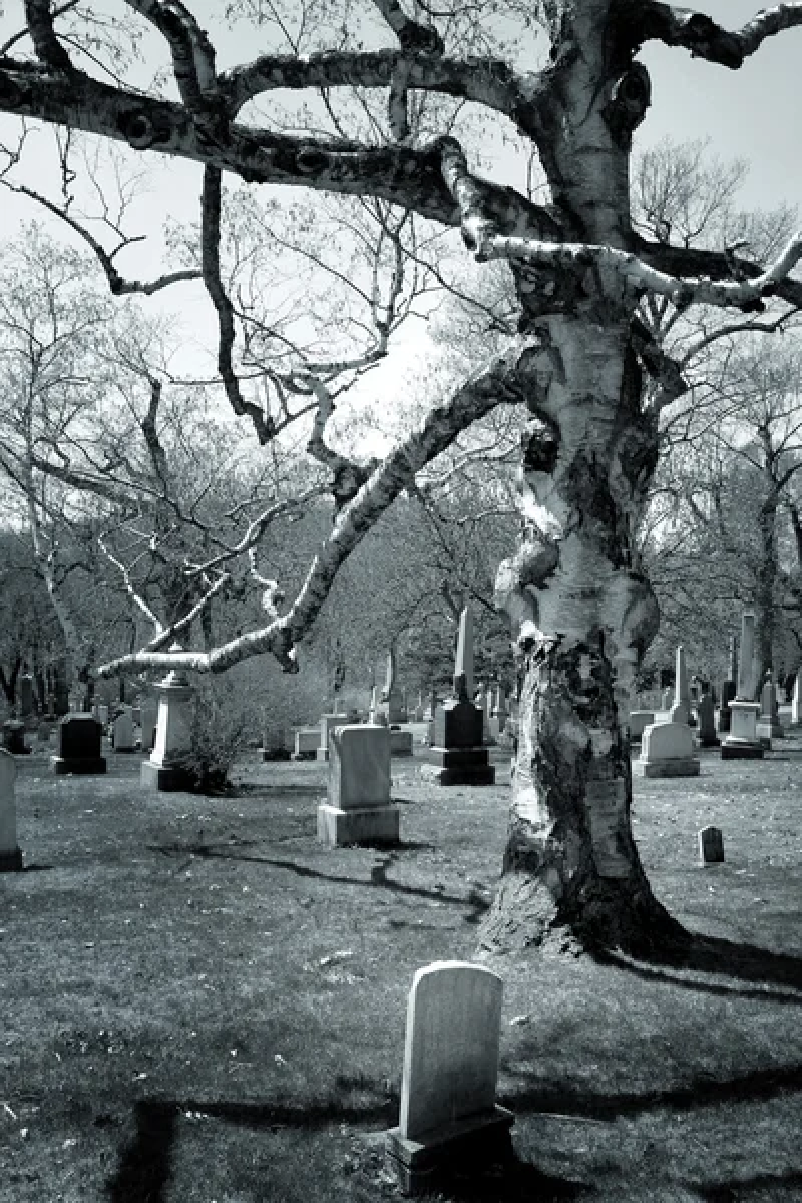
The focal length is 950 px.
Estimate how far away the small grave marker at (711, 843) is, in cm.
923.4
